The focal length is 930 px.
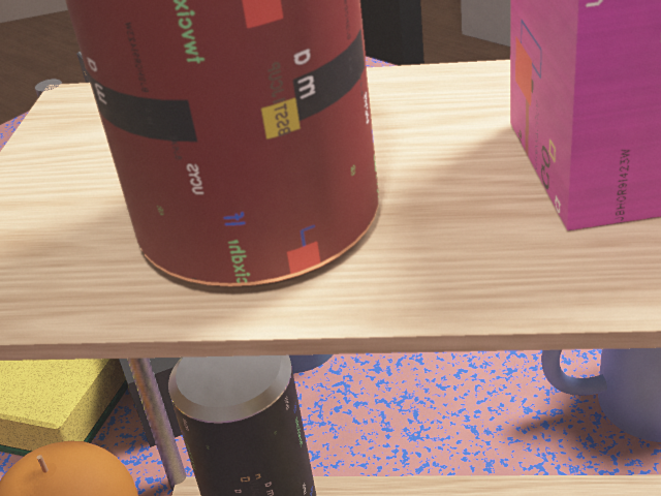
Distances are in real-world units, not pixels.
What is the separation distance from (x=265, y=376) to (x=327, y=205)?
15.8 cm

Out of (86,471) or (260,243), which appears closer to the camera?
(260,243)

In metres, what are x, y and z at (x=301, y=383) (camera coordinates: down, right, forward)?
(0.085, -0.018, 0.580)

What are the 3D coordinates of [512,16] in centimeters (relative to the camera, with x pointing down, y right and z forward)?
(-7.2, 5.7, 28.7)

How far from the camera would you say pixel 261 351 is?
0.799 feet

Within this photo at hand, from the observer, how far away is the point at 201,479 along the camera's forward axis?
1.347ft

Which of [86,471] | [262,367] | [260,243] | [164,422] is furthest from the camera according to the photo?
[164,422]

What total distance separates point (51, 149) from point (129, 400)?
0.284 m

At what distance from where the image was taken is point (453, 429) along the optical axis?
53.6 centimetres

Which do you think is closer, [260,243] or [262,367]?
[260,243]

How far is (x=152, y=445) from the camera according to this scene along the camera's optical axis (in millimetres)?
552

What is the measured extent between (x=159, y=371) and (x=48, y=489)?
97 mm

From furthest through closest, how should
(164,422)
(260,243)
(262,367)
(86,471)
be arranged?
1. (164,422)
2. (86,471)
3. (262,367)
4. (260,243)

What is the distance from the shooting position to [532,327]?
23.3cm

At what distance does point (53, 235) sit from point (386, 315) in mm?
114

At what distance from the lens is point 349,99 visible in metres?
0.240

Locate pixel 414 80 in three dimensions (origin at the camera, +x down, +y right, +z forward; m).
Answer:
(-0.063, 0.032, 0.346)

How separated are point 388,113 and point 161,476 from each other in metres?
0.296

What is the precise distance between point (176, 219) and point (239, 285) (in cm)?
2.5

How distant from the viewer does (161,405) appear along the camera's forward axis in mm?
487

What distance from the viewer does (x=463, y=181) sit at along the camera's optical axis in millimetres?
289

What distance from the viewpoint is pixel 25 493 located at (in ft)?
1.475
